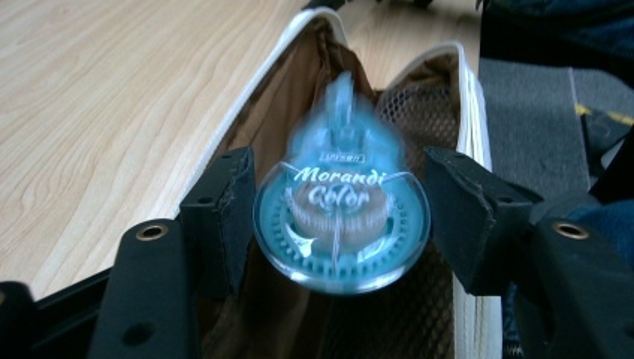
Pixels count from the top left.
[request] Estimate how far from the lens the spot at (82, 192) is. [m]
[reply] It's roughly 0.218 m from the lens.
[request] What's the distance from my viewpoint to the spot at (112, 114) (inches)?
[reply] About 10.2 in.
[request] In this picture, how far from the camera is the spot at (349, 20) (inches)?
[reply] That's 14.1 in.
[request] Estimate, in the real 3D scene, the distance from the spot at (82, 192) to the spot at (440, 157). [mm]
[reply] It comes to 230 mm.
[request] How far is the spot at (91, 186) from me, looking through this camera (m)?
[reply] It's about 0.221 m away.
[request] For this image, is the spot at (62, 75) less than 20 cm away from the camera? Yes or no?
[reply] no
